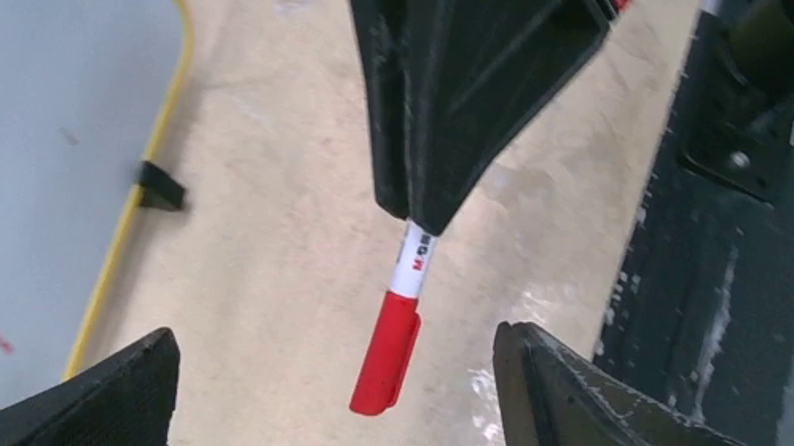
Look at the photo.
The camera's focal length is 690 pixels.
How far should you strafe to line up with the marker at (400,320)? Tell me briefly. Approximately 13 millimeters to the right.
How far away along the pointing direction is the marker at (400,320) from the gripper fingertips? Tell me briefly. Around 39 millimeters to go.
